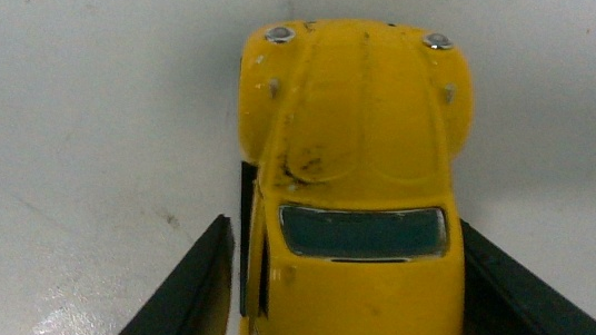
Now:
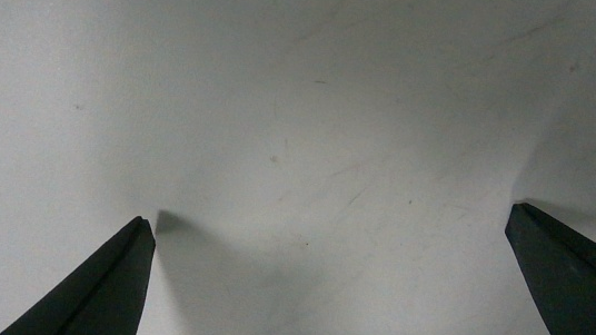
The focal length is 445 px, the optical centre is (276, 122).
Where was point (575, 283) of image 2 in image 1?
on the gripper
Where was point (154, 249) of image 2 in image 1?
on the gripper
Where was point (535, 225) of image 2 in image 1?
on the gripper
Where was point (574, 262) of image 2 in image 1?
on the gripper
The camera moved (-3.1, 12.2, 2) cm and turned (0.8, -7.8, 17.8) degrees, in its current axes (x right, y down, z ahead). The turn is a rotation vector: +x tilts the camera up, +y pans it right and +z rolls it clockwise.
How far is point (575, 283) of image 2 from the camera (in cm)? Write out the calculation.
Match in image 1: it moves with the camera, so can't triangulate
Depth by eye ≈ 7.9 cm
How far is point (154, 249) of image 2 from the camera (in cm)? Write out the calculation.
Match in image 1: it moves with the camera, so can't triangulate
Depth by eye ≈ 10.2 cm
